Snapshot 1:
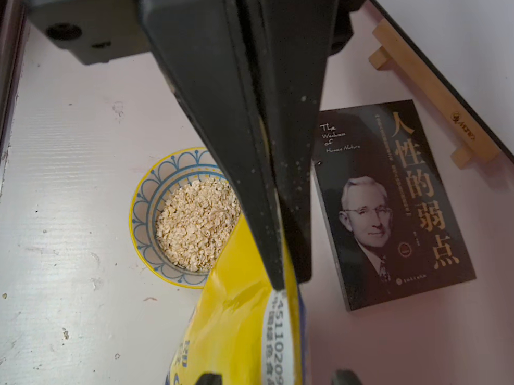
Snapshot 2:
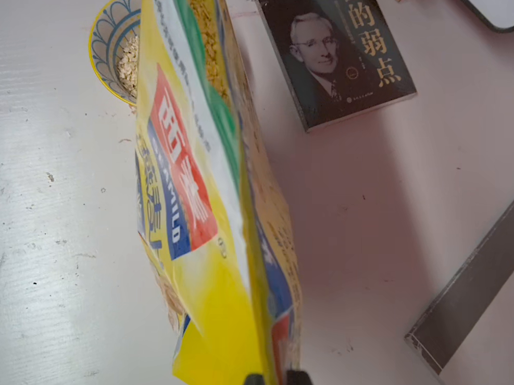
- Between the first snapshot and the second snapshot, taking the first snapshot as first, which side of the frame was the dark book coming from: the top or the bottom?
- The bottom
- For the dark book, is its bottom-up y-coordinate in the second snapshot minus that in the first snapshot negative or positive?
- Positive
